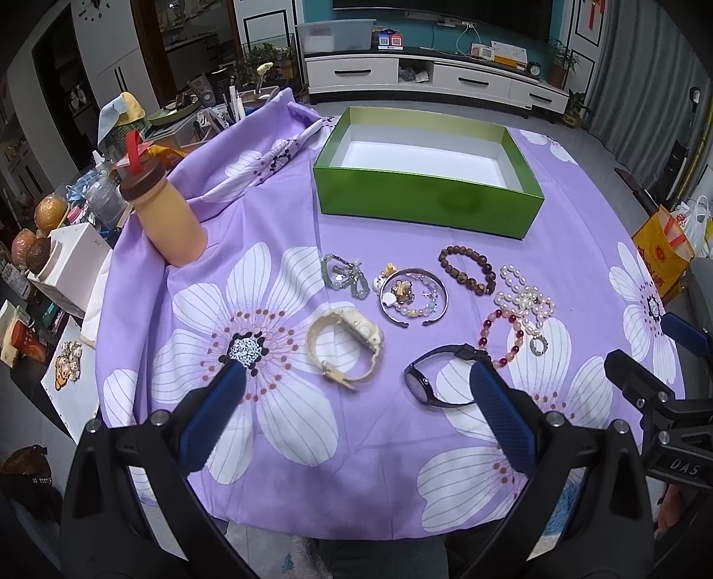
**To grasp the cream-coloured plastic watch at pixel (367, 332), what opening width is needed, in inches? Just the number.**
2.7

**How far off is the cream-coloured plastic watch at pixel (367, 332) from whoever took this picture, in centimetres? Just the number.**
21.5

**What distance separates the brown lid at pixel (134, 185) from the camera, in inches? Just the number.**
7.9

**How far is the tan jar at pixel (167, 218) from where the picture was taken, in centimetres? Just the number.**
25.6

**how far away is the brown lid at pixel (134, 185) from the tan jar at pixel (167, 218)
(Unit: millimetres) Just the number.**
61

